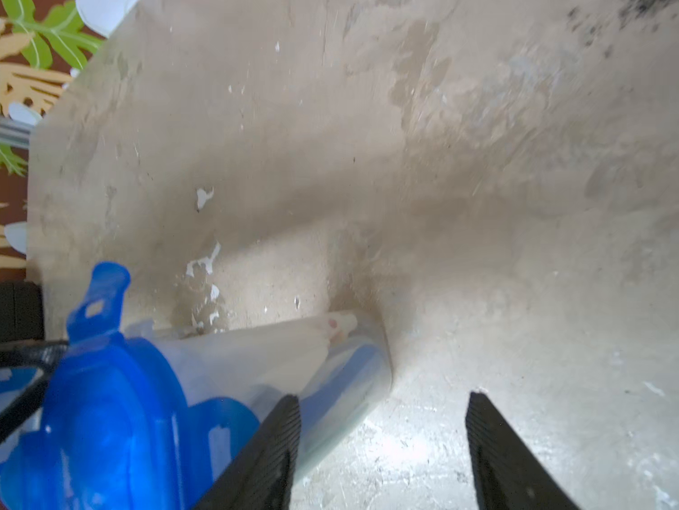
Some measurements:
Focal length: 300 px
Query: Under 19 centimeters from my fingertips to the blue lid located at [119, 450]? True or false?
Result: True.
